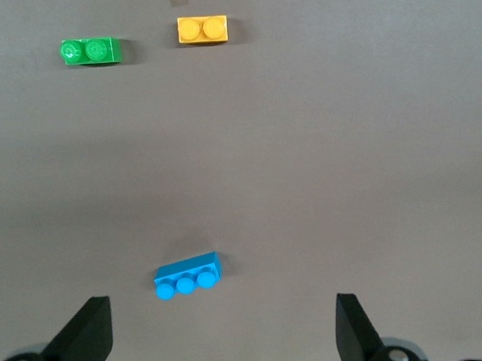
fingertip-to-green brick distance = 0.41 metres
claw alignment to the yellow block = Left: 0.06 metres; up: 0.20 metres
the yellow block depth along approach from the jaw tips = 0.33 metres
